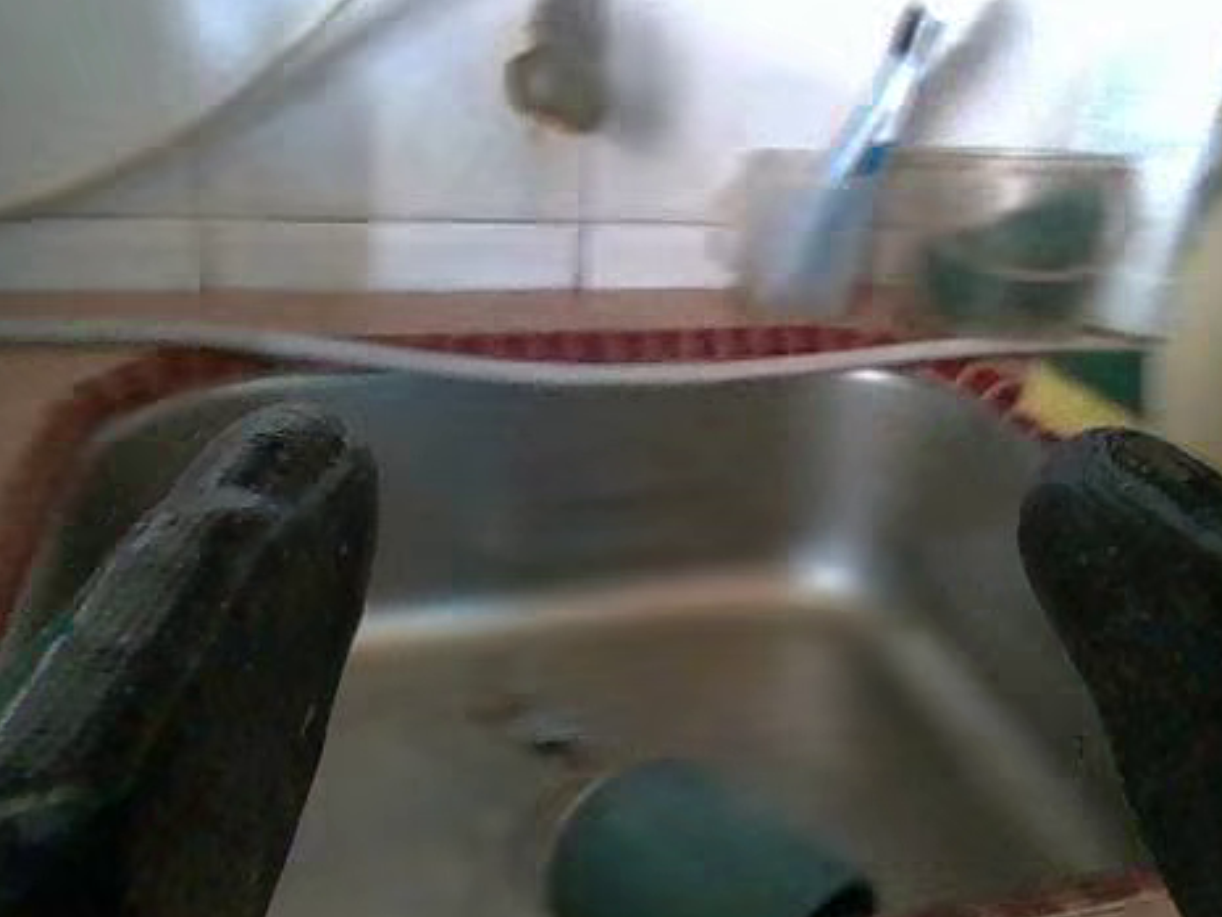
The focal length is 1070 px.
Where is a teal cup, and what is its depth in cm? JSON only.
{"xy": [687, 871], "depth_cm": 35.3}
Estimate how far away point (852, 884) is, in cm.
33.6
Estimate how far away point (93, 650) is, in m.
0.062
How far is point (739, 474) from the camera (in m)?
0.542
